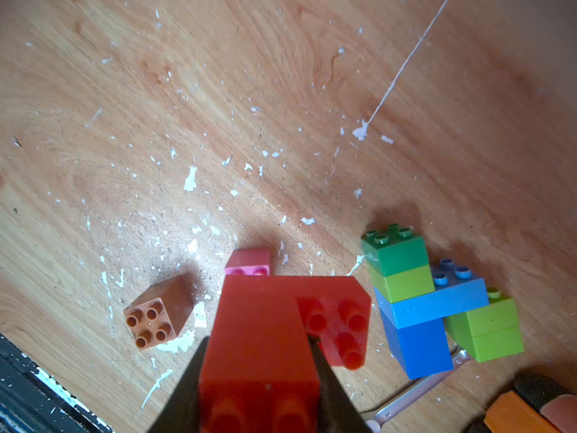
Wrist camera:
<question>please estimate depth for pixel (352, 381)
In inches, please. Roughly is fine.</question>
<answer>roughly 9 in</answer>
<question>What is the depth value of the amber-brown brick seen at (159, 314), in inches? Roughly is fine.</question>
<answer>roughly 6 in</answer>
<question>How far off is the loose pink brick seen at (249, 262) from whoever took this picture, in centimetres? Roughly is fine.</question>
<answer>roughly 17 cm</answer>
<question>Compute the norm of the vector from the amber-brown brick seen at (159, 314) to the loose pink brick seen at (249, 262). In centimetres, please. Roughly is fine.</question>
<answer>roughly 7 cm</answer>
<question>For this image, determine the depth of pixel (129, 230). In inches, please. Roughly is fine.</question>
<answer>roughly 8 in</answer>
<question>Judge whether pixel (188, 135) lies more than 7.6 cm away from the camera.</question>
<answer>yes</answer>
